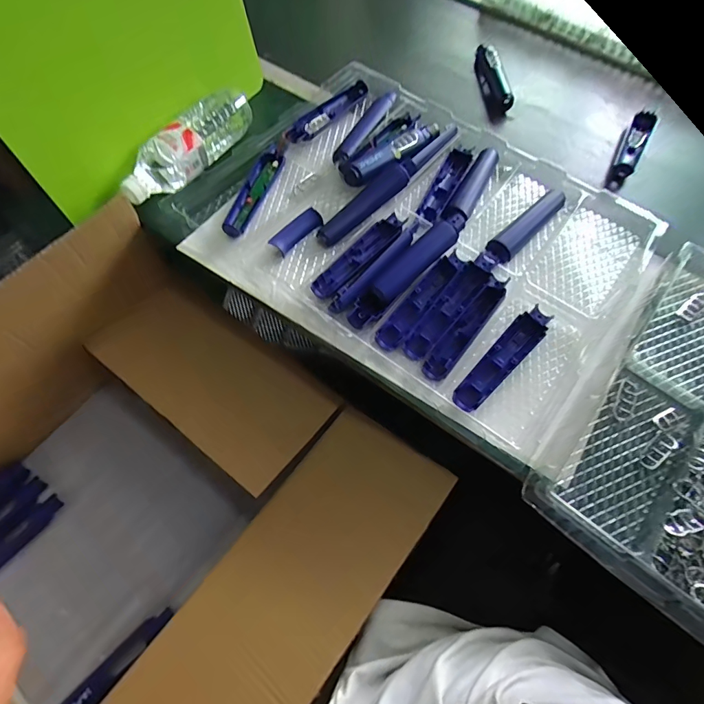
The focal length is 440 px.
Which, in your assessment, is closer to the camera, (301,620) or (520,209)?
(301,620)

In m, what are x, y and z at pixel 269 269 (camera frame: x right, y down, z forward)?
(-0.106, -0.107, 0.570)

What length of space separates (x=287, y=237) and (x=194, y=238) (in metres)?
0.126

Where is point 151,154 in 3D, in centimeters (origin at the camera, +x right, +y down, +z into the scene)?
(-28.4, -28.0, 62.5)

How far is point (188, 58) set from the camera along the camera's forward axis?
716 millimetres

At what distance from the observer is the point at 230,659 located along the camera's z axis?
49.3cm

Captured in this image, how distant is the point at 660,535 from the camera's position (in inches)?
17.23

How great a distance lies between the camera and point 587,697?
0.379m

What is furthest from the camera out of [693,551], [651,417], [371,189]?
[371,189]

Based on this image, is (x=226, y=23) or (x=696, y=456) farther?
(x=226, y=23)

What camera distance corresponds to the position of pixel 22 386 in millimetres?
795

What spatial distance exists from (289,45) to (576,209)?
1063 mm

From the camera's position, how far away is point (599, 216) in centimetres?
61.0

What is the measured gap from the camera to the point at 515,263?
58.5 centimetres

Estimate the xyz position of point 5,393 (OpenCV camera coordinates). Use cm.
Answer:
(-61.4, 7.4, 78.3)

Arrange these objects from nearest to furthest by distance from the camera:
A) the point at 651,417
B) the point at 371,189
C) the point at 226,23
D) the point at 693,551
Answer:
the point at 693,551
the point at 651,417
the point at 371,189
the point at 226,23

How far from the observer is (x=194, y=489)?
0.664 metres

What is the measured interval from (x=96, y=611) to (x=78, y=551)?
0.085m

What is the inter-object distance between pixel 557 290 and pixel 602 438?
0.627ft

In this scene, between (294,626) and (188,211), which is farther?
(188,211)

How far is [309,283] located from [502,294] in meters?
0.239

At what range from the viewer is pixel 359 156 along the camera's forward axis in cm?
63.1

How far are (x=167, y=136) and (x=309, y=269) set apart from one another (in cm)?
27.5
